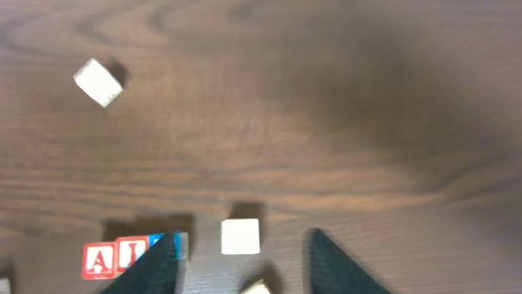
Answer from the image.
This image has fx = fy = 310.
Ignoring sideways offset, the cube seen at (240, 229) is ahead of the fingertips along the tool axis by 0.147 m.
